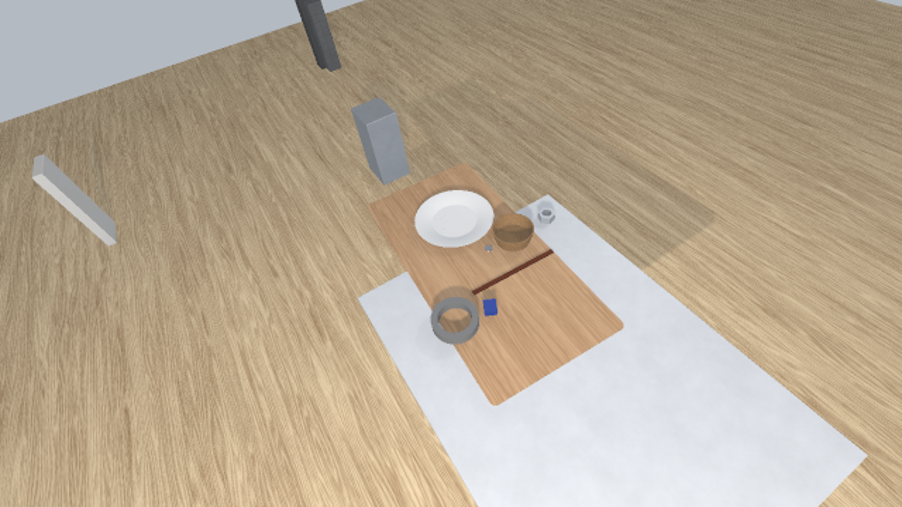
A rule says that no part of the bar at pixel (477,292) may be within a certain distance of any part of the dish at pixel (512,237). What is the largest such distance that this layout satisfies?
3.8cm

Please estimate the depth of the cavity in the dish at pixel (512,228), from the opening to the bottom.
3.1cm

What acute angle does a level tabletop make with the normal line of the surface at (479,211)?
75 deg

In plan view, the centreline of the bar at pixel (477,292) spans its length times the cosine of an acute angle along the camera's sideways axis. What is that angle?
29 deg

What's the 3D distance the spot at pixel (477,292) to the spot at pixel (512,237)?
18.6cm

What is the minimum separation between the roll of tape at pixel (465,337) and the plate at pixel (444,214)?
15.3cm

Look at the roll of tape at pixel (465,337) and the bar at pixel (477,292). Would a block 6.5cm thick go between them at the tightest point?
no

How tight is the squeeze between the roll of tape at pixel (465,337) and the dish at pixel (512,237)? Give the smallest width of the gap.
17.6cm

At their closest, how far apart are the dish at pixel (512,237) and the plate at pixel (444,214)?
1.3cm

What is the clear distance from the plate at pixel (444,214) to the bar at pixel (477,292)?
11.7cm

